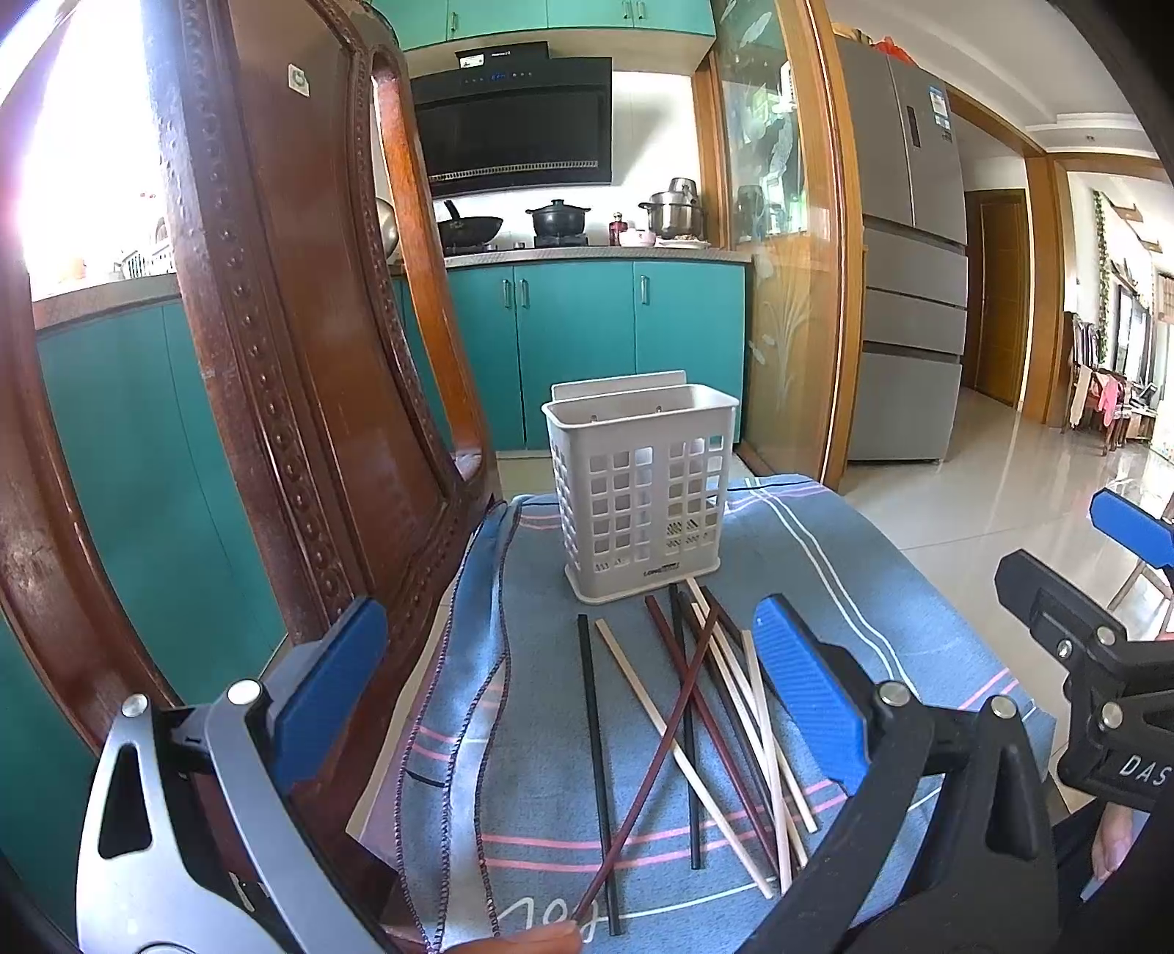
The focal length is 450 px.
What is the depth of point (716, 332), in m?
1.55
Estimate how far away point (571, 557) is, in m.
0.37
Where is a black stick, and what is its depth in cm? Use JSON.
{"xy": [585, 627], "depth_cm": 34.0}
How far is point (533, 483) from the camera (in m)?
1.56
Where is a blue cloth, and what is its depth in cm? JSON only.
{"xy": [486, 823], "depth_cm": 19.1}
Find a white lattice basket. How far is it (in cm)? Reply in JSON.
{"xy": [642, 448], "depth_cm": 32.3}
